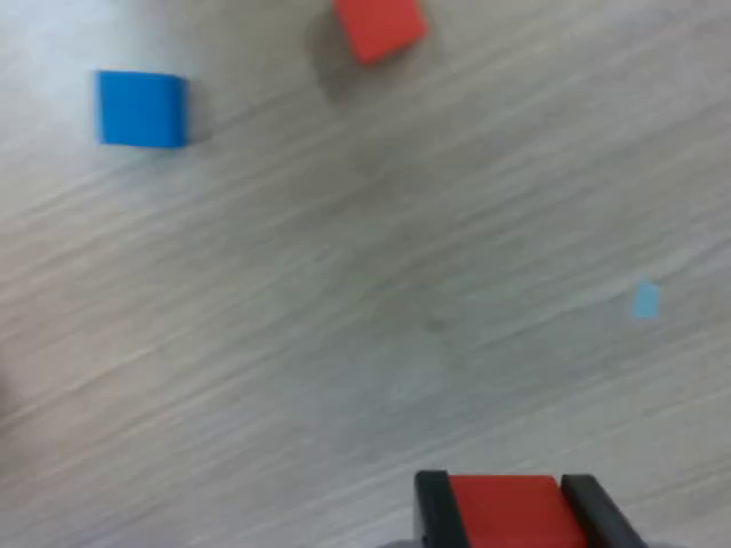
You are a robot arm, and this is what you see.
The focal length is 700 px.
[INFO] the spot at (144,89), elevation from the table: 2.6 centimeters
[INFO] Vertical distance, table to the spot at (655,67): 0.0 centimeters
